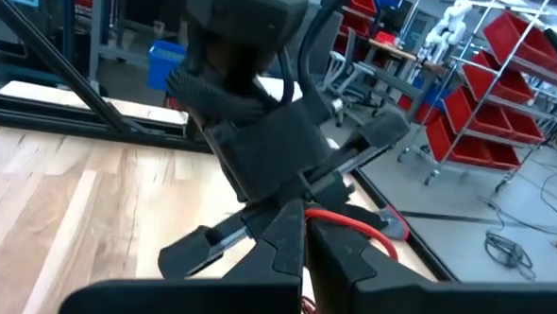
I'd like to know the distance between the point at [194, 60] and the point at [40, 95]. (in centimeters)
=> Approximately 56.6 cm.
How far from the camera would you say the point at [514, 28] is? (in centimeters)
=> Around 241.1 cm.
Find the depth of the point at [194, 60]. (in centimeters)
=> The camera is 18.8 cm from the point at [194, 60].
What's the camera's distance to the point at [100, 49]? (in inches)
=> Roughly 81.6 in.
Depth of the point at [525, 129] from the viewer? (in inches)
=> Depth: 119.0 in.
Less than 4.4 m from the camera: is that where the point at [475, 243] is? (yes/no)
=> Yes
